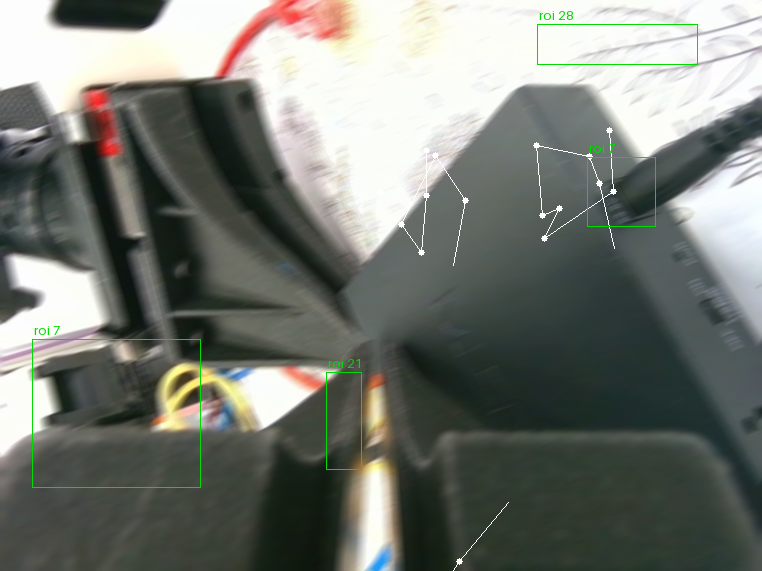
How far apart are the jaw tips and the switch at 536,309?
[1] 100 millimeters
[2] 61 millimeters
2
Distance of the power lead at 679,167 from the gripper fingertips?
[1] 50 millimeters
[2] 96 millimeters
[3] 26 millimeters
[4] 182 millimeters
2
